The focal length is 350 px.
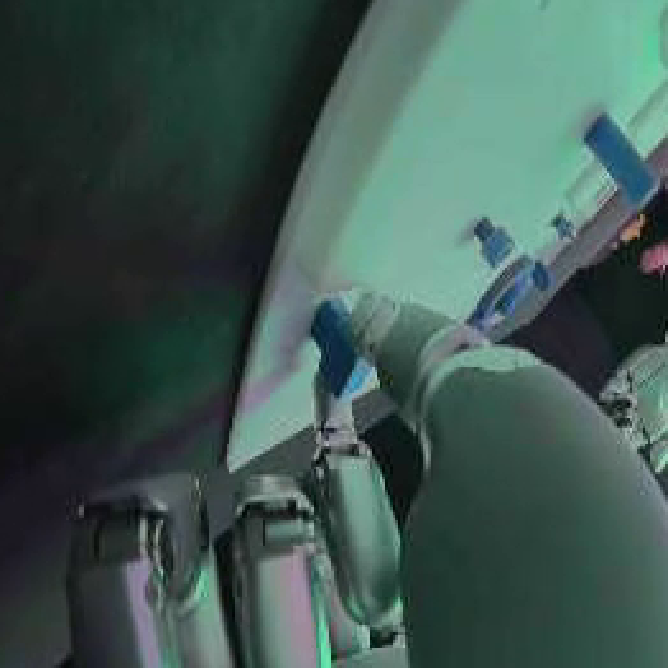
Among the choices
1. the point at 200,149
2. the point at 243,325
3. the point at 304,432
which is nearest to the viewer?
the point at 200,149

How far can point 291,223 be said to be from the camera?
0.10 m

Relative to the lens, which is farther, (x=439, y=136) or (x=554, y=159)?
(x=554, y=159)

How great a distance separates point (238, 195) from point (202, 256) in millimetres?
16

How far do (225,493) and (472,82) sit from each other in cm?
21.3

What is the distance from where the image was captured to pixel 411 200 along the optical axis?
0.10 m

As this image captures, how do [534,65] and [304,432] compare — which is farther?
[304,432]

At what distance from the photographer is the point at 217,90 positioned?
0.07 metres

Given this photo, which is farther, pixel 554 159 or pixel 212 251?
pixel 554 159

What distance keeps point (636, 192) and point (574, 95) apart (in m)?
0.05

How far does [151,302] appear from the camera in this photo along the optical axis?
90 millimetres

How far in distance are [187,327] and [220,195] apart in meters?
0.04

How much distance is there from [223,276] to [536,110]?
10.5 cm

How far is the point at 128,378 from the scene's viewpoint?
99mm

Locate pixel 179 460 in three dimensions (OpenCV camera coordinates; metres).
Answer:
(-0.072, 0.041, 0.147)

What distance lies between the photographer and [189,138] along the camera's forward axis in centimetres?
7.0

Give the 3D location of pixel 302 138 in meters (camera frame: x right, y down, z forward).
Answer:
(-0.010, -0.041, 0.088)

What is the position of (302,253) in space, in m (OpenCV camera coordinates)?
(-0.009, -0.018, 0.100)

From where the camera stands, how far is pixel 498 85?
0.252ft

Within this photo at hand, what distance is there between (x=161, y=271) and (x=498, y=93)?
9.3 centimetres

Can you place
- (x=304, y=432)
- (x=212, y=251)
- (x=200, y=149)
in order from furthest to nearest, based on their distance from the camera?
1. (x=304, y=432)
2. (x=212, y=251)
3. (x=200, y=149)

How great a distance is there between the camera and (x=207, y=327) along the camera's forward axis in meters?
0.11

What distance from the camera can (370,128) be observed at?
0.07m
